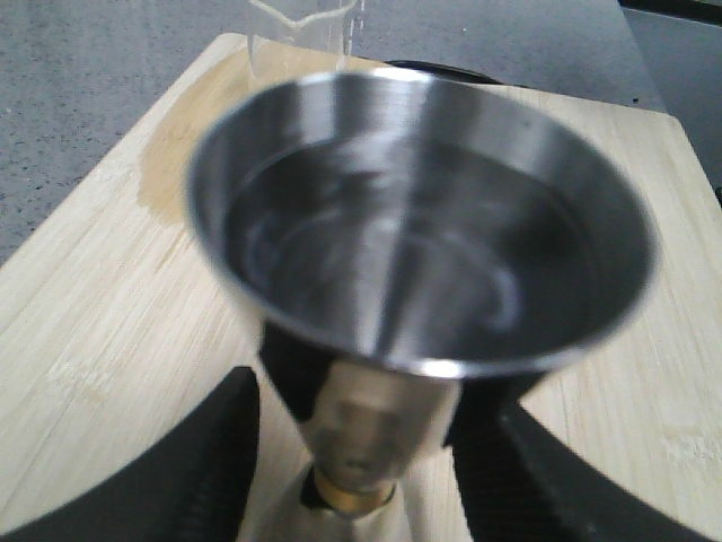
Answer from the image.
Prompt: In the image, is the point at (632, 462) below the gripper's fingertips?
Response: yep

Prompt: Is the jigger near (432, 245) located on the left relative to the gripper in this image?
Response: nope

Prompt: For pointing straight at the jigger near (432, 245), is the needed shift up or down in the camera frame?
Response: up

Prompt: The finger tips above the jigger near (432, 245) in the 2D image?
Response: nope

